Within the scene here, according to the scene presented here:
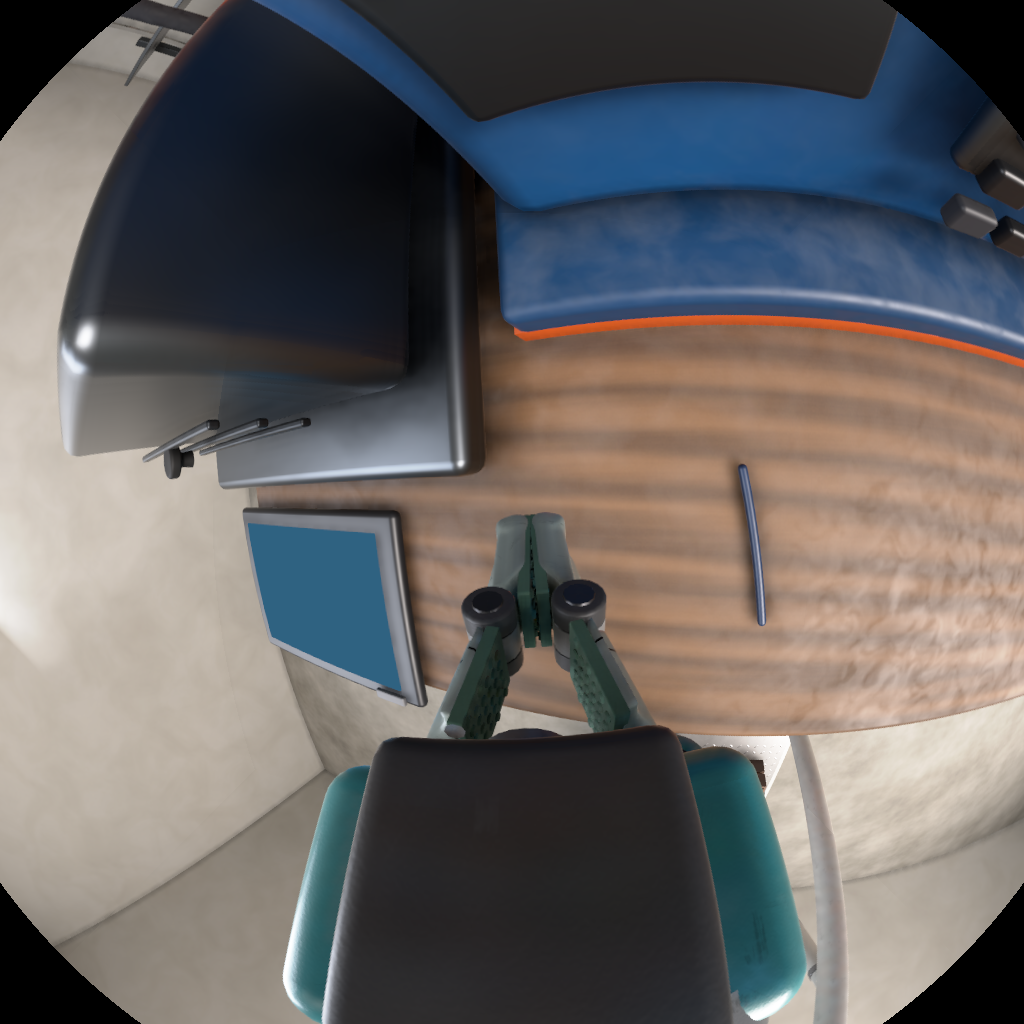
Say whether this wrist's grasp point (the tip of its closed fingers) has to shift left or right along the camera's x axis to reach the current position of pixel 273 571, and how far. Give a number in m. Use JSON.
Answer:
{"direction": "left", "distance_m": 0.386}

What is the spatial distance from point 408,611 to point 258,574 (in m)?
0.340

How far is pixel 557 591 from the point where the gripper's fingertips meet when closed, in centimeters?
3.5

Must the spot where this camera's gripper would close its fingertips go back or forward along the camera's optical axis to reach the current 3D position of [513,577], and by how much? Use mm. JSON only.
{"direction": "back", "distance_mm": 25}

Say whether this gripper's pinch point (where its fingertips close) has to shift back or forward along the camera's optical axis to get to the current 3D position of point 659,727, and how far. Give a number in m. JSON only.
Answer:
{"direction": "back", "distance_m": 0.103}

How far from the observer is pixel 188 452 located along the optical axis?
0.936ft

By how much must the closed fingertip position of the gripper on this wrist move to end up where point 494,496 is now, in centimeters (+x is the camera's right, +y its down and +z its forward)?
(-2.4, -3.2, 22.4)

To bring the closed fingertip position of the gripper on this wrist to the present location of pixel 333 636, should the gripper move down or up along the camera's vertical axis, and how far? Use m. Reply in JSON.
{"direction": "down", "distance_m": 0.157}

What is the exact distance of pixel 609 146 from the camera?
0.141 meters

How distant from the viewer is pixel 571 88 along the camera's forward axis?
8.0 cm

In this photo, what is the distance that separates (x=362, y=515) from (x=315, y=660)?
0.292 metres

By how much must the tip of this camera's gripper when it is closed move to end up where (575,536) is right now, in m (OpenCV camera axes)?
(0.049, 0.004, 0.198)

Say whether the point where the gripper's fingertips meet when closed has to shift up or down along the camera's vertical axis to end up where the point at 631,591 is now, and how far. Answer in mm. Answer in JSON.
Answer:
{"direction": "down", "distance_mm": 52}

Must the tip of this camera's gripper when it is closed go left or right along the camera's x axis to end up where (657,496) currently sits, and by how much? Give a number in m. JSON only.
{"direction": "right", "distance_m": 0.112}

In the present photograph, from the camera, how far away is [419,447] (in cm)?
32.5

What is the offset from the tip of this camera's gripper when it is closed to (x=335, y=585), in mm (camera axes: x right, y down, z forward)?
(-236, 77, 316)

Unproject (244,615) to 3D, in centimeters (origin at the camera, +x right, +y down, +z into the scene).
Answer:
(-172.6, 66.8, 197.6)

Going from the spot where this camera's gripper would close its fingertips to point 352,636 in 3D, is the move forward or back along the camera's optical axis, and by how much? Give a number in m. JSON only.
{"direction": "forward", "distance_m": 0.321}

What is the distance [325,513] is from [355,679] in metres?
0.243

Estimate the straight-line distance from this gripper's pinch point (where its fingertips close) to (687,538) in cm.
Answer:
21.0
